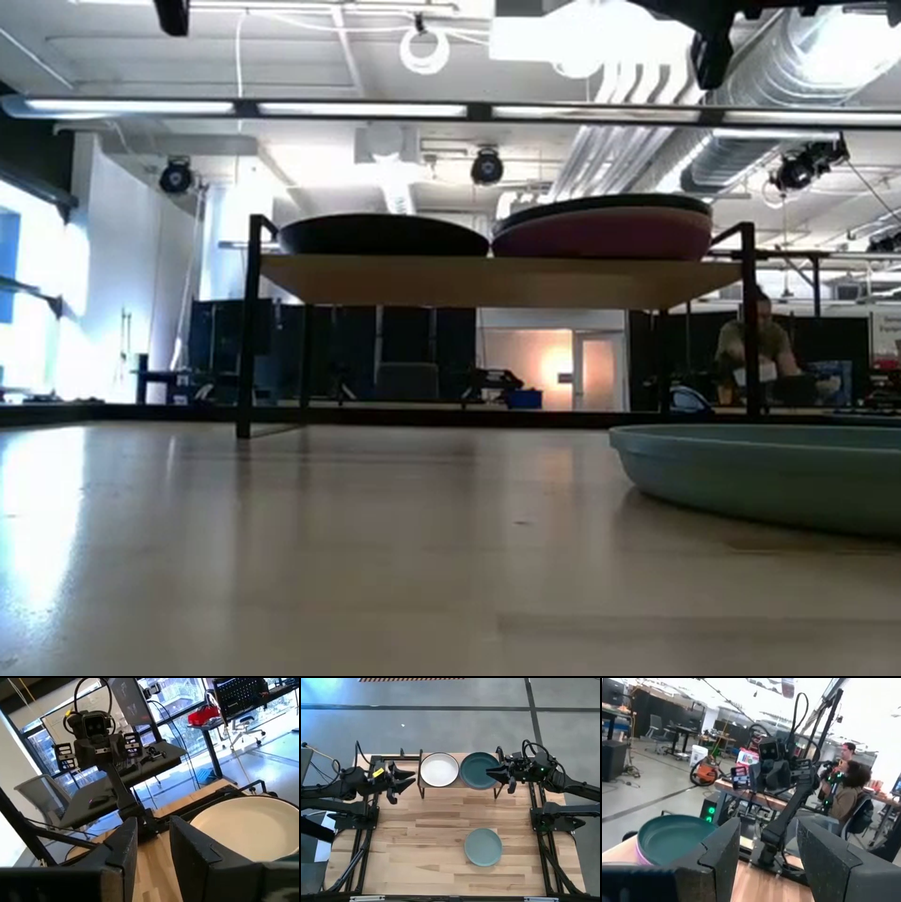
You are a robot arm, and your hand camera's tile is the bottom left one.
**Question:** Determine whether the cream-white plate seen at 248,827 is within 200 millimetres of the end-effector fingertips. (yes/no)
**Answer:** no

